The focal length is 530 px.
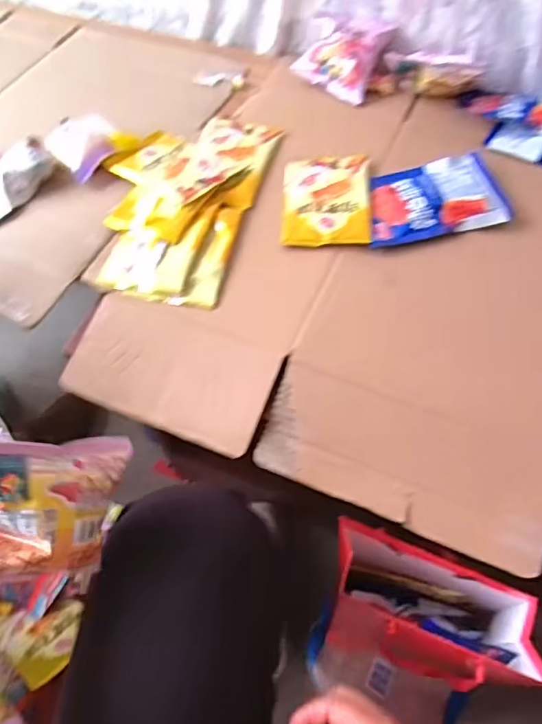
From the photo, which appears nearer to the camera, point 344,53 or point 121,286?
point 121,286

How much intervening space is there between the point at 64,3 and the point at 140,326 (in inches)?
28.44

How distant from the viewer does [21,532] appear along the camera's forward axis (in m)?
0.353

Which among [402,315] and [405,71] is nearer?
[402,315]

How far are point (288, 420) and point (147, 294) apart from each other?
211mm

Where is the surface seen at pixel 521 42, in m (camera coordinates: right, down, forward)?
(0.328, -0.418, 0.689)

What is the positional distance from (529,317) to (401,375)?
0.491 ft

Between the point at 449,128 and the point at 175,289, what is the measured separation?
16.85 inches

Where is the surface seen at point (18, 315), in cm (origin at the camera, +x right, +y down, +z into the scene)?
(-28.0, -5.1, 58.2)

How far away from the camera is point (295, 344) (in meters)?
0.545

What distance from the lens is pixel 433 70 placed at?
678 millimetres

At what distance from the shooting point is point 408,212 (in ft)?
2.025

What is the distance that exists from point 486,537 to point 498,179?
1.420 ft

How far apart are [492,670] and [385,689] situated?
23.8cm

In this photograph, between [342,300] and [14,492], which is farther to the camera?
[342,300]

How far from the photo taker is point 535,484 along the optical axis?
47.7cm

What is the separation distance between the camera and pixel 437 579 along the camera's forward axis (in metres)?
0.521

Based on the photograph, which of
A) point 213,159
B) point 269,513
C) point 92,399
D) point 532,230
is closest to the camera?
point 92,399

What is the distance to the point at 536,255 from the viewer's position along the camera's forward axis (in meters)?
0.591

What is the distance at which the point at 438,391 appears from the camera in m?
0.531

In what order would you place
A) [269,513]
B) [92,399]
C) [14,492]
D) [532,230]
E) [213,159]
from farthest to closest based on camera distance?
1. [269,513]
2. [213,159]
3. [532,230]
4. [92,399]
5. [14,492]

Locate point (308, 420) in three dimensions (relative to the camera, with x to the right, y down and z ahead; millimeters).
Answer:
(37, 57, 520)

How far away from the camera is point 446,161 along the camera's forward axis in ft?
2.150
